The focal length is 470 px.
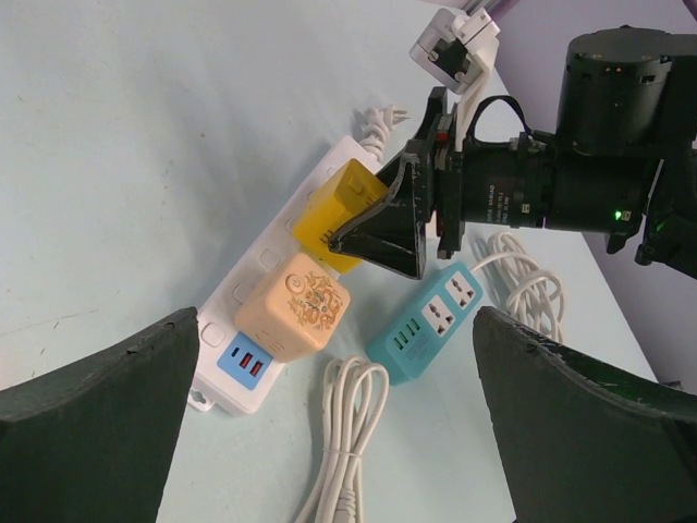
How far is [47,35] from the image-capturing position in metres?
0.39

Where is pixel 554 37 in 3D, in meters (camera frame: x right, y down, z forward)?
(0.343, -0.373, 0.781)

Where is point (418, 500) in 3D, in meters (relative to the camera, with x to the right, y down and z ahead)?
(0.063, 0.214, 0.419)

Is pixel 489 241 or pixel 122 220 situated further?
pixel 489 241

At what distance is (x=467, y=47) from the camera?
10.33 inches

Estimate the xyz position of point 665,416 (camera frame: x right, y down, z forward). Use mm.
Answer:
(44, 21, 65)

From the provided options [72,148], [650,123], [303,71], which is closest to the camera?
[650,123]

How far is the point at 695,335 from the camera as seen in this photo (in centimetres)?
71.1

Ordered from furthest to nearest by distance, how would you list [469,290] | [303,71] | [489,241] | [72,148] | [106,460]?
1. [489,241]
2. [303,71]
3. [469,290]
4. [72,148]
5. [106,460]

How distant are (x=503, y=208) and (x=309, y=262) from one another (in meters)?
0.14

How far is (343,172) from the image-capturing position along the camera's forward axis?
0.37 m

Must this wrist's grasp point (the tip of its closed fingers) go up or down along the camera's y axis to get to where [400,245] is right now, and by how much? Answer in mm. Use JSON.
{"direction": "up", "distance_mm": 30}

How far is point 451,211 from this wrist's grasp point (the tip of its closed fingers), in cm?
18.8

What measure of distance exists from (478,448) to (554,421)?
42.7 centimetres

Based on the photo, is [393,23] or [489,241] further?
[393,23]

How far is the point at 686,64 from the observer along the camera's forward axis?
233mm

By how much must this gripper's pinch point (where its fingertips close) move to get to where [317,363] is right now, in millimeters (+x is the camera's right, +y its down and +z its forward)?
(-23, 71, 267)

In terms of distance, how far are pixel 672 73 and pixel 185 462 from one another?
0.38 meters

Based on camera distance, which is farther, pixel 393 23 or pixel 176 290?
pixel 393 23

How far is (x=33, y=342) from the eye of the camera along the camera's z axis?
306 mm

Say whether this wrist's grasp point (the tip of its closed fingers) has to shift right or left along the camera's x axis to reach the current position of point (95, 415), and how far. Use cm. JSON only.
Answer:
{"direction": "left", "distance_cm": 4.2}

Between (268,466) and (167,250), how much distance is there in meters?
0.19

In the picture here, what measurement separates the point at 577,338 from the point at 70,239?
61.5 centimetres

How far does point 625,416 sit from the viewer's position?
0.07 m

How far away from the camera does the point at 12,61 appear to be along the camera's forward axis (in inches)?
14.52

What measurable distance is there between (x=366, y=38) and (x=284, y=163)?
27.6 cm

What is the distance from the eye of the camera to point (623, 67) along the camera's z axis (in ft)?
0.77
